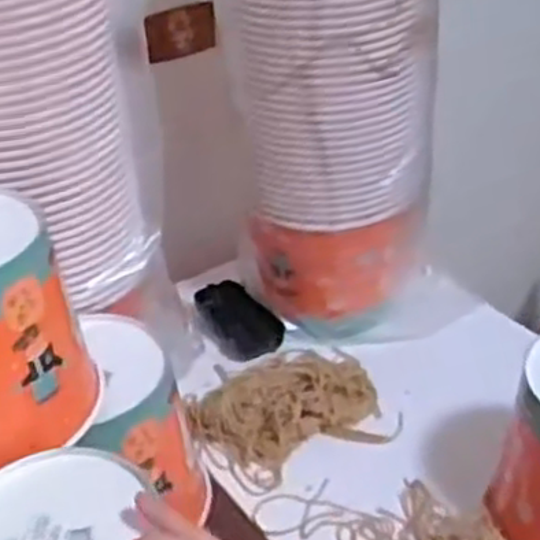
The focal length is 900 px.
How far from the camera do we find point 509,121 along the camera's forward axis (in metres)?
1.50

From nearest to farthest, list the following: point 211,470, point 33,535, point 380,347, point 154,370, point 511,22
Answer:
point 33,535, point 154,370, point 211,470, point 380,347, point 511,22

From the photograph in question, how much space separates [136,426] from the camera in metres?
0.62

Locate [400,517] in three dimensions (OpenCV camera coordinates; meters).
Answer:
(0.098, 0.188, 0.702)

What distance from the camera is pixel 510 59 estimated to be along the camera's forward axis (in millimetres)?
1466

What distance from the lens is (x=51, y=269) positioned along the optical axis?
21.58 inches

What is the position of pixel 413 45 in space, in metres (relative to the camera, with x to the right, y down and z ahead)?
(0.117, -0.184, 0.745)

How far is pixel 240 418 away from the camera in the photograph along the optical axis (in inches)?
29.83

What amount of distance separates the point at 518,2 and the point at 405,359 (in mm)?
788

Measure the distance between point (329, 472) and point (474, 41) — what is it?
38.79 inches

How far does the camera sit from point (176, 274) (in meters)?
0.93

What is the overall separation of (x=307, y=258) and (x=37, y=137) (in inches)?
11.65

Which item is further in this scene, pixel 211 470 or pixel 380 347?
pixel 380 347

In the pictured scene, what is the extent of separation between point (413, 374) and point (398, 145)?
21.1 centimetres

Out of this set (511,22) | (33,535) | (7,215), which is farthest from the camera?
(511,22)

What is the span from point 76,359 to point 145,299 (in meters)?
0.17

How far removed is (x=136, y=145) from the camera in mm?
719

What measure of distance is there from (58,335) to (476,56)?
114.6cm

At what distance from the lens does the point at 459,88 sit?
5.153ft

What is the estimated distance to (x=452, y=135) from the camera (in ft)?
5.28

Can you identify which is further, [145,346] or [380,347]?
[380,347]

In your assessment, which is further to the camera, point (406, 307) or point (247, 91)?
point (406, 307)

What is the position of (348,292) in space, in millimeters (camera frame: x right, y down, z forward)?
(73, 21, 858)
